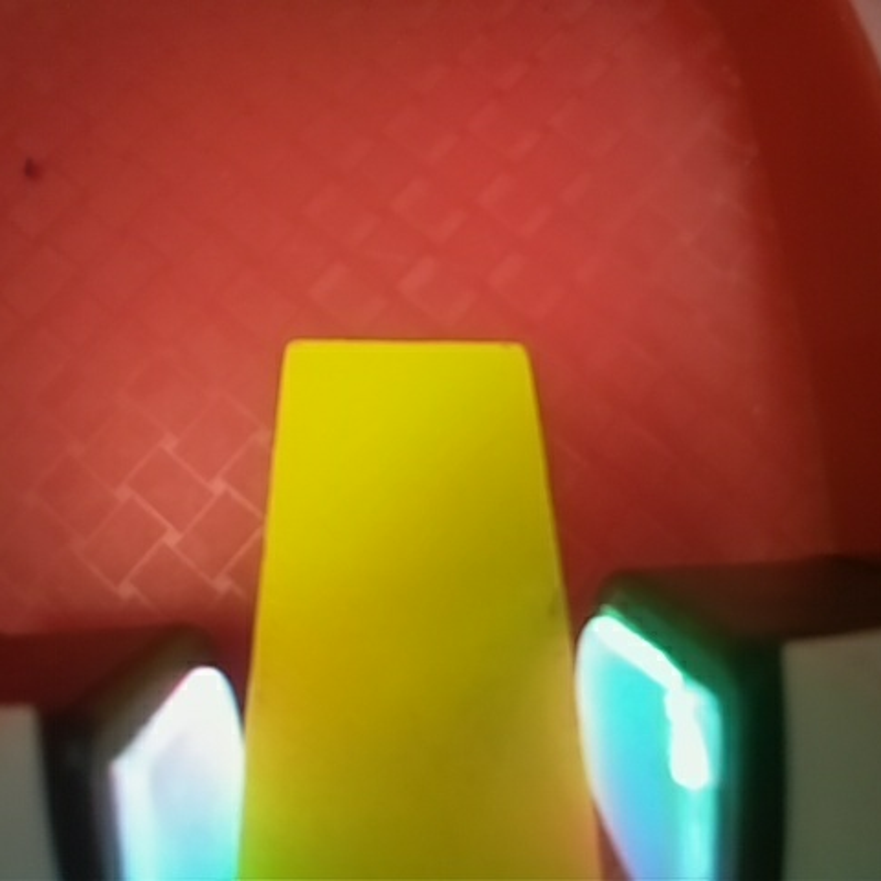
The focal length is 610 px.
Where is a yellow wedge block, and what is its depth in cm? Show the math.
Position in the image: (413, 742)
Edge pixels: (257, 610), (564, 610)
Span in pixels = 564 - 257 = 307 px
True span: about 3.2 cm
Distance = focal length * true span / span in pixels = 610 * 3.2 / 307 = 6.4 cm
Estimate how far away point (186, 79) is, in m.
0.09
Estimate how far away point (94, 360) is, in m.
0.08
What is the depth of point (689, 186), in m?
0.08
